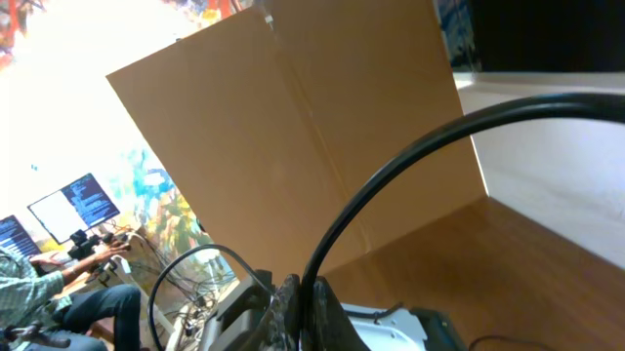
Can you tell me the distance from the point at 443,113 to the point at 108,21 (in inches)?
89.71

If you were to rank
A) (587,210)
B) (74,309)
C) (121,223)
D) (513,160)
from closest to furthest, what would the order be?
(587,210) → (513,160) → (74,309) → (121,223)

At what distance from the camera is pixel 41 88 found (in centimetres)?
215.0

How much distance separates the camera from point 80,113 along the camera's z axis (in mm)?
2223

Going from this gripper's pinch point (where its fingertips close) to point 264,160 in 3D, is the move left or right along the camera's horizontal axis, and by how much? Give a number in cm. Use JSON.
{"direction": "left", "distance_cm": 12.5}

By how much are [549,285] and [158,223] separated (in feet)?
8.247

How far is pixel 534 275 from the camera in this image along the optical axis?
2.297 feet

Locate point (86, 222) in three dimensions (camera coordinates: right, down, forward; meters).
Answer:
(-1.605, 0.346, 2.257)

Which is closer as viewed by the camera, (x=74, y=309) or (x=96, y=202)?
(x=74, y=309)

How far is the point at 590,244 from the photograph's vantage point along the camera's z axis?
687 millimetres

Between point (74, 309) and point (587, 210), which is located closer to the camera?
point (587, 210)

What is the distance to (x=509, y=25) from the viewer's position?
2.769 feet

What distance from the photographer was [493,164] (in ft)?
2.976

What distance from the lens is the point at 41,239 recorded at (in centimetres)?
233.4

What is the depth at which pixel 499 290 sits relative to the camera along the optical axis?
0.706 m

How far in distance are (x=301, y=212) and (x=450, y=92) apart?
0.550 metres

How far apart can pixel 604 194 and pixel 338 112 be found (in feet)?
1.938

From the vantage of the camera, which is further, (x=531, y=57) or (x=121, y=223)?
(x=121, y=223)

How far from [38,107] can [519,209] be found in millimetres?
2845

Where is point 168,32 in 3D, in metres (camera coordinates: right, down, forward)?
(-0.979, -0.985, 2.180)

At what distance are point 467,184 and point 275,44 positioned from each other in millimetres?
716

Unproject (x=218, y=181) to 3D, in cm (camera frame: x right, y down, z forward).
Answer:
(-24.9, 2.0, 86.1)

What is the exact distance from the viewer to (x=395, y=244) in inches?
39.13

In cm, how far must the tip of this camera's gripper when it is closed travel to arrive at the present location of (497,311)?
73.7

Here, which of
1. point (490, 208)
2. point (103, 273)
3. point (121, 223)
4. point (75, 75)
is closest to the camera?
point (490, 208)

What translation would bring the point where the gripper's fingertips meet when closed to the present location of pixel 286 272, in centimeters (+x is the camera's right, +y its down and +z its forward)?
(-7.1, 26.8, 88.3)

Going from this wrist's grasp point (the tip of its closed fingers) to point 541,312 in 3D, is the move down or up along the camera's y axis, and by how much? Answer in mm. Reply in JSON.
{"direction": "down", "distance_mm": 239}
